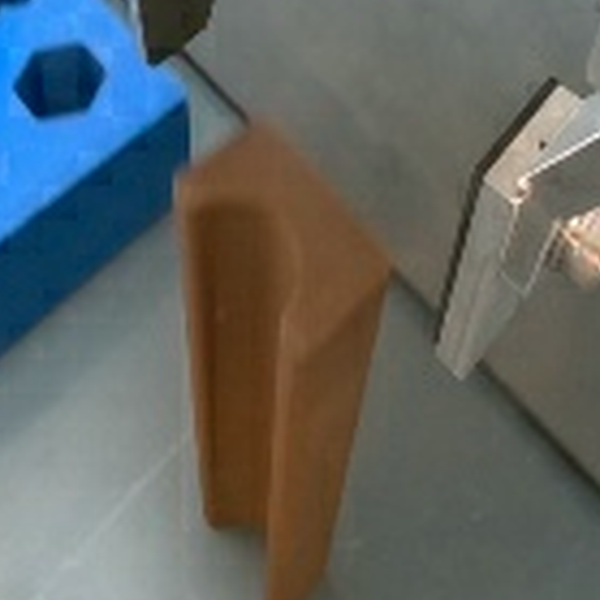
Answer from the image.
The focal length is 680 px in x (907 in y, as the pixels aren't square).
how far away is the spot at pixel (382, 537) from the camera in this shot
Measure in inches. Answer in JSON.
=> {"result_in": 11.1}
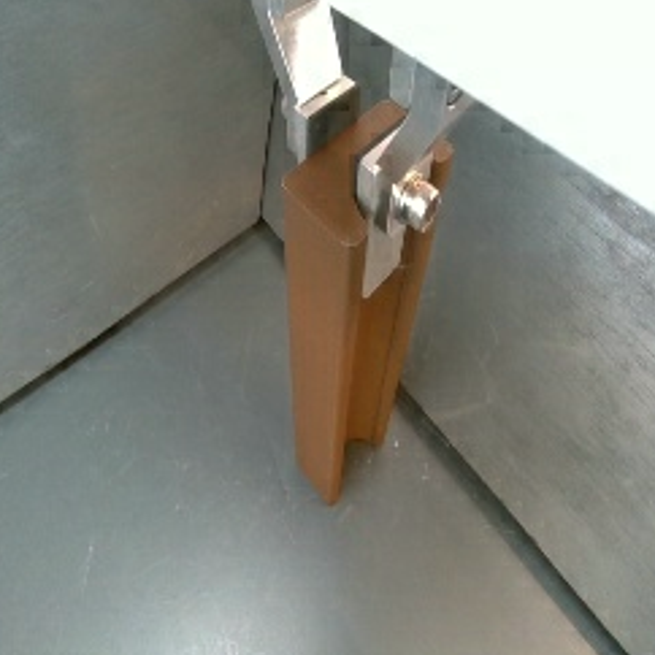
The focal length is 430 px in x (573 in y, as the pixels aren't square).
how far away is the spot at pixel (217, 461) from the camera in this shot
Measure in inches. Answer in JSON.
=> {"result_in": 9.4}
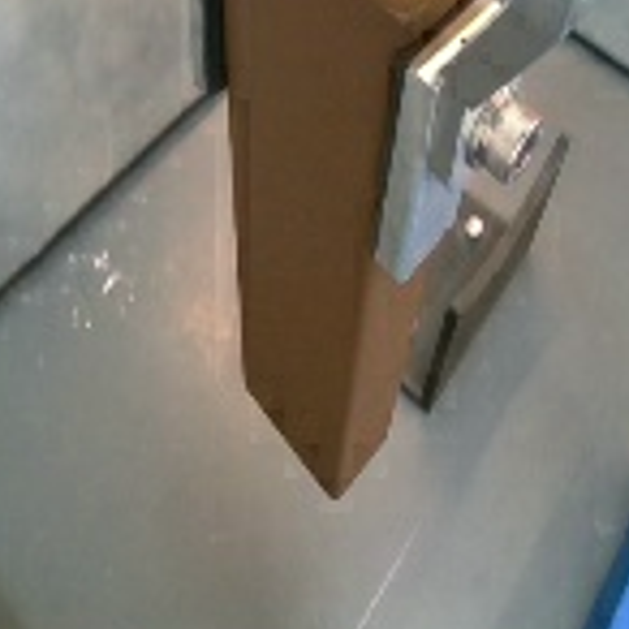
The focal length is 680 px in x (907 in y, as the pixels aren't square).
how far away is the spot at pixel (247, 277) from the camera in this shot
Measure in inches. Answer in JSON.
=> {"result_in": 8.0}
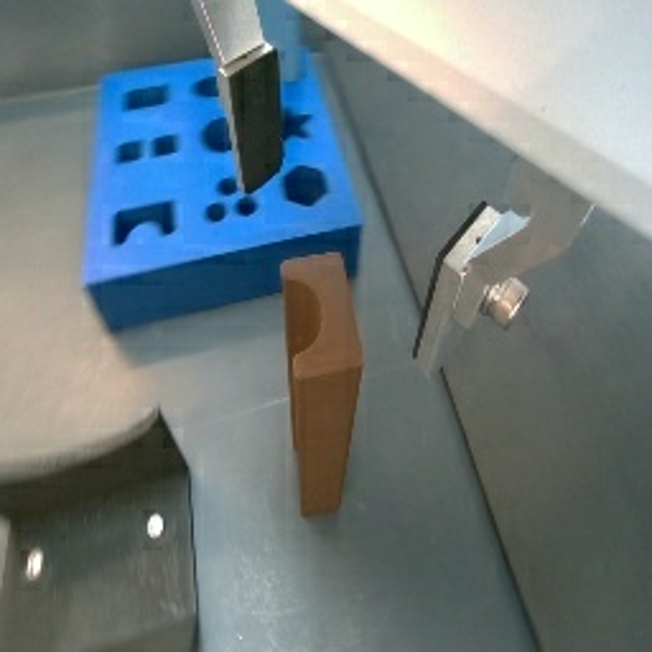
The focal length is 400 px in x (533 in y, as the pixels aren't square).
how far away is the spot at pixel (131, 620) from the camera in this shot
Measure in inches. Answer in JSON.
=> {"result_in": 9.6}
